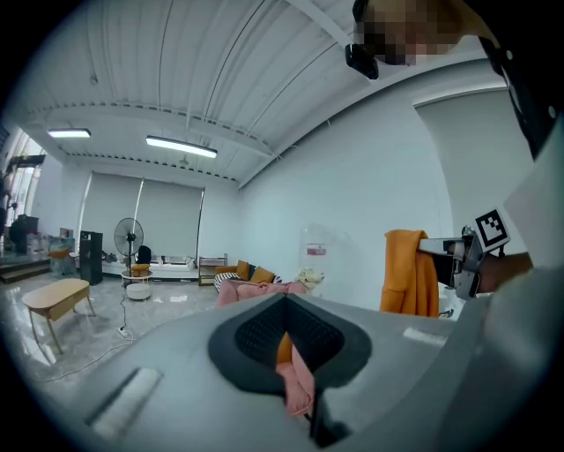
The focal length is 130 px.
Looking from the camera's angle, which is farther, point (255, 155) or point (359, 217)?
point (255, 155)

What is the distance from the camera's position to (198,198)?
124.76 inches

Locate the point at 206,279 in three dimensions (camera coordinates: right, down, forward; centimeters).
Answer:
(-185.8, 125.3, 281.6)

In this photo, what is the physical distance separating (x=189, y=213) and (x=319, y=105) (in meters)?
3.576

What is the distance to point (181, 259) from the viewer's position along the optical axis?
2.834 m

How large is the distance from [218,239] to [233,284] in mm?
2691

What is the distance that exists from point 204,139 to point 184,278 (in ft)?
10.393

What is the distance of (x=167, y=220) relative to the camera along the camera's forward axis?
8.843ft

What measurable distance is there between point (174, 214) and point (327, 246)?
359.1 cm

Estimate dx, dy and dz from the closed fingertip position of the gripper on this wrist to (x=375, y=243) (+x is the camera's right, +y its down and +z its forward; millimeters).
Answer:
(749, 77, 854)

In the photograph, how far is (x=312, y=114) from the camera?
139.5 cm

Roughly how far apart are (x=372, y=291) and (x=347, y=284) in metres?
0.233

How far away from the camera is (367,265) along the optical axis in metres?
0.999

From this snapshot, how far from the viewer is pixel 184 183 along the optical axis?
9.331 ft

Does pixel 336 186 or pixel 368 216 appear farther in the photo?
pixel 336 186

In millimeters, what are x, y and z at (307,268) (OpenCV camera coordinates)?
(200, 345, 1067)

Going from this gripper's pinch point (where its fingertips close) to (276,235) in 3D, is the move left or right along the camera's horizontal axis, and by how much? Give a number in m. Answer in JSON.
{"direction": "left", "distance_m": 0.128}

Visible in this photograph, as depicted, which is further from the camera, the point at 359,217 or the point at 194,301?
the point at 194,301

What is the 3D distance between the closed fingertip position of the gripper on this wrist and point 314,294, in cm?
103.1

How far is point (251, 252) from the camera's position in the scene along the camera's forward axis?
272.0 cm

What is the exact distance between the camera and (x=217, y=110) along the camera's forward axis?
133.5 centimetres

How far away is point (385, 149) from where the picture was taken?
908 mm

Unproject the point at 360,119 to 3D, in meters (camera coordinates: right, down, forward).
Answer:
(0.824, -1.156, 1.073)

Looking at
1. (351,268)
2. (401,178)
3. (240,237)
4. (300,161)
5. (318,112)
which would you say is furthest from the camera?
(240,237)

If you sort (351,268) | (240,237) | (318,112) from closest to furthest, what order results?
(351,268) → (318,112) → (240,237)

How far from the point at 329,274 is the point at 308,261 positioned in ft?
0.947

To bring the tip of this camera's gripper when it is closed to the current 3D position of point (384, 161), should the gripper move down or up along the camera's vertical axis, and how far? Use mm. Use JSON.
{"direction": "up", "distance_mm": 621}
